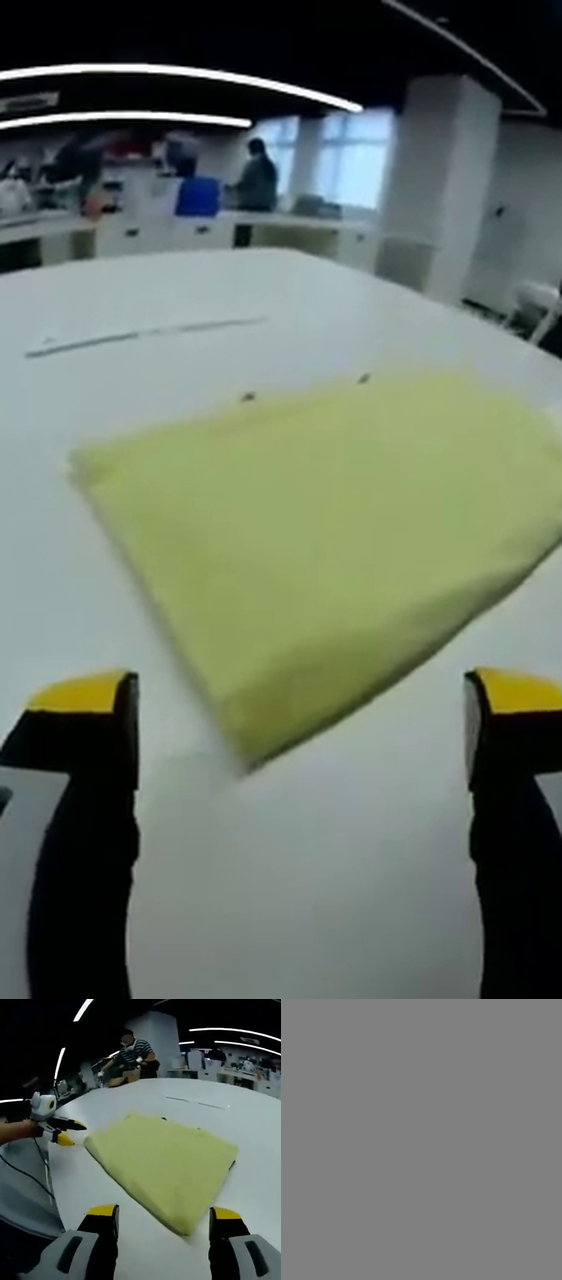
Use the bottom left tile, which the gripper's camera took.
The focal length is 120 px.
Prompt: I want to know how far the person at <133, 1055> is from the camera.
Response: 1375mm

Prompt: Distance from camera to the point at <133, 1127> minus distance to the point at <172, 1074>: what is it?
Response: -2311mm

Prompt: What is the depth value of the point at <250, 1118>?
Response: 290mm

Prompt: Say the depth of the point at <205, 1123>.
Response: 311mm

